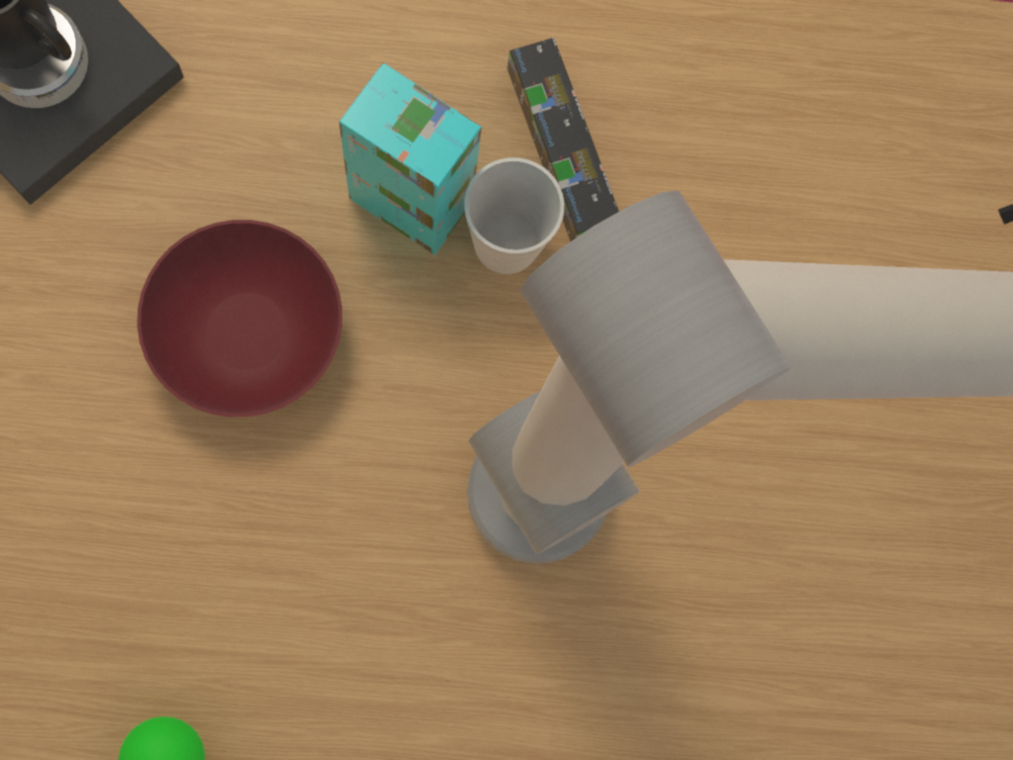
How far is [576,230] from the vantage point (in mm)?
1265

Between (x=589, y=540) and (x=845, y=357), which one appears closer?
(x=845, y=357)

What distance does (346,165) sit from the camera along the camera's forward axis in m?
1.213

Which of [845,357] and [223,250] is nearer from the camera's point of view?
[845,357]

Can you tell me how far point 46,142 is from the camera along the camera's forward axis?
49.64 inches

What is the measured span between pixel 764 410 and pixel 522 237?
25.8cm

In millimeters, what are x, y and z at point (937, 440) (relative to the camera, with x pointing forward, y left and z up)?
(1288, -374, -53)

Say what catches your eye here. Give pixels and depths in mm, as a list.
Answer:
- box (409, 157): 1119 mm
- mug (29, 34): 1192 mm

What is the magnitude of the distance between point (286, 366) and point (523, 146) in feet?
0.943

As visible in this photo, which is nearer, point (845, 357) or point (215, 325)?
point (845, 357)

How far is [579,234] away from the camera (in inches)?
49.95

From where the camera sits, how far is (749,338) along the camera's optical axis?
2.185ft

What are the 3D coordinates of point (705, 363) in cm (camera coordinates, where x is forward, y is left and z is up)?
(65.5, -8.8, 0.7)

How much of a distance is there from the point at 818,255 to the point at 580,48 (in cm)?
28.3

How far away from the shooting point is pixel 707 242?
27.05 inches

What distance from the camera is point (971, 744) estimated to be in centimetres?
123.7

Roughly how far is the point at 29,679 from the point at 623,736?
1.593ft

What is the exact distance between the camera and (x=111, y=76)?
4.187 ft
